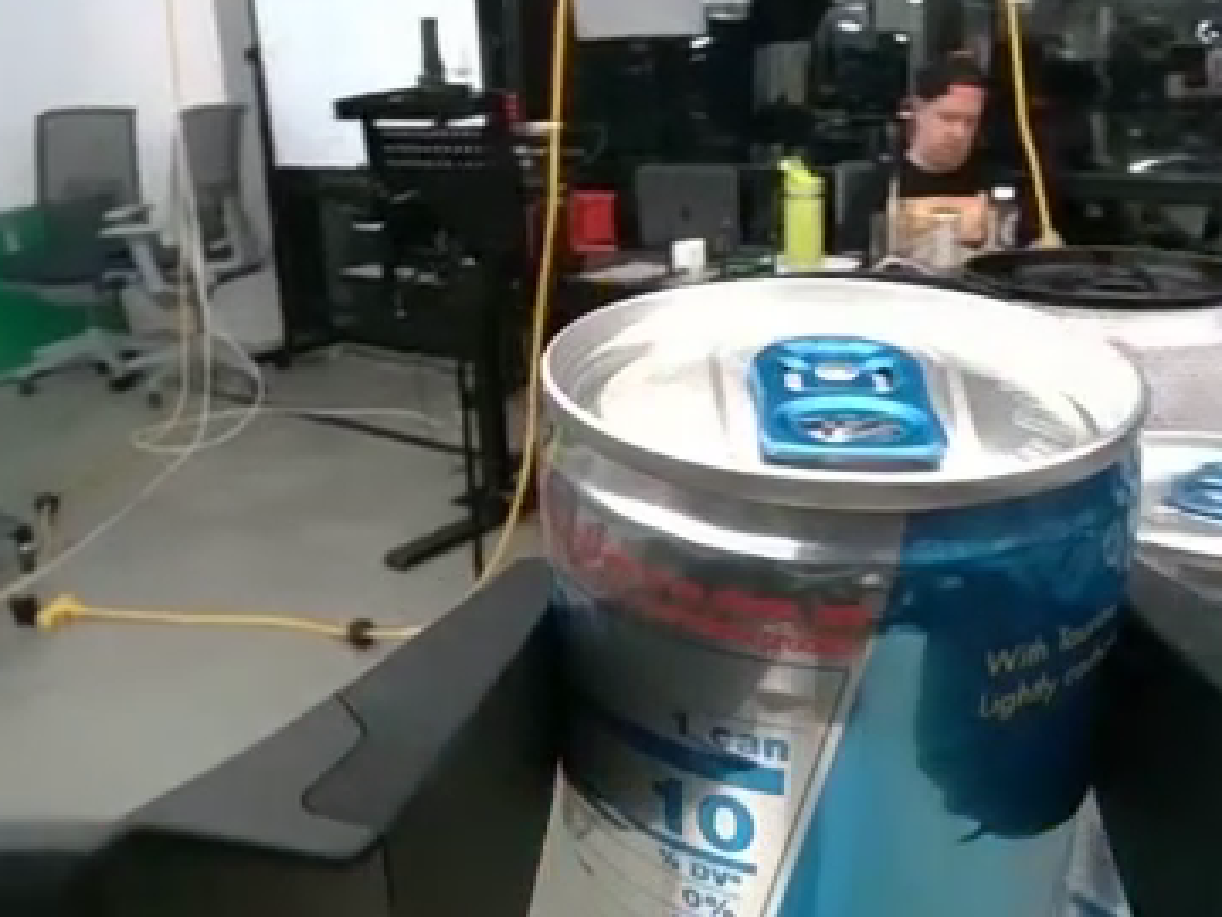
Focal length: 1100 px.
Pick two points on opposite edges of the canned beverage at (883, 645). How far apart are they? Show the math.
True size ≈ 4.3 cm
Opposite edges: (565, 645), (1108, 645)
Size in pixels = 1108 − 565 = 543 px
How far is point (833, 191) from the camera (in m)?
2.680
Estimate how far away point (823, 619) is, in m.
0.077
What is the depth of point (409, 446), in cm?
360.7
